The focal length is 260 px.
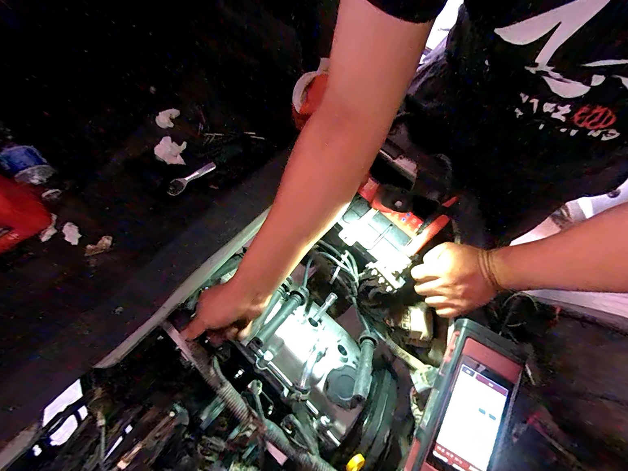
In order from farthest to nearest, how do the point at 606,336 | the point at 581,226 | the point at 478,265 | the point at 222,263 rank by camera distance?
the point at 606,336, the point at 222,263, the point at 478,265, the point at 581,226

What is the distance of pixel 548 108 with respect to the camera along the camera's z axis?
0.295 meters

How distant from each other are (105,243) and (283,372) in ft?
1.480

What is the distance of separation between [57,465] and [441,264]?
2.038ft

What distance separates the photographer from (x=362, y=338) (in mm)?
496

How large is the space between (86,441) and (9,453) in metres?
0.077

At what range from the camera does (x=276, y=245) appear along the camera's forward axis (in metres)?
0.336

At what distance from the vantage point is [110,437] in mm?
390

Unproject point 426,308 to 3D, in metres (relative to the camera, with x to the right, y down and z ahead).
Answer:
(0.212, 0.138, 0.500)

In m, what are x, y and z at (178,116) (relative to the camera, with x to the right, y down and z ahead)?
(-0.349, -0.307, 0.681)

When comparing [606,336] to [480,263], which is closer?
[480,263]

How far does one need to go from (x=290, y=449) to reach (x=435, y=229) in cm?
38.8

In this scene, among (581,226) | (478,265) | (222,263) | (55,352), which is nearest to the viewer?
(581,226)

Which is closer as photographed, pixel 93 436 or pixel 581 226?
pixel 581 226

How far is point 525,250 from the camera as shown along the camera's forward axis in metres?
0.330

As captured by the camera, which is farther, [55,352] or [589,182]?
[55,352]

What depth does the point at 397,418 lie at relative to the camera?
0.606m

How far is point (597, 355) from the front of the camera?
0.562 m

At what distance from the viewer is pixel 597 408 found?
0.522 m

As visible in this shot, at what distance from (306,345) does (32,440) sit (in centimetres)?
39.5

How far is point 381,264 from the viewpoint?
453mm

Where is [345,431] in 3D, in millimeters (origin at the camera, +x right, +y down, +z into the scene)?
(48, 302, 407)

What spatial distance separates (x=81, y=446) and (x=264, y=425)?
27.6 cm
